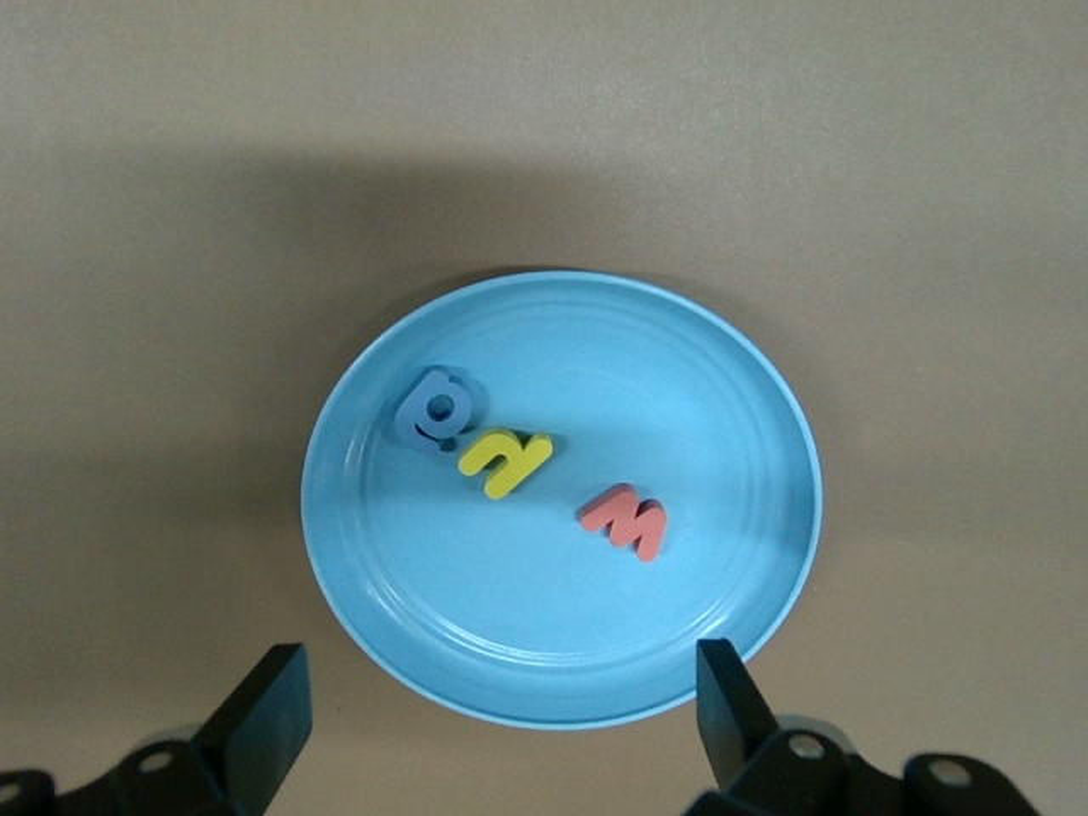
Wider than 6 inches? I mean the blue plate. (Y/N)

Y

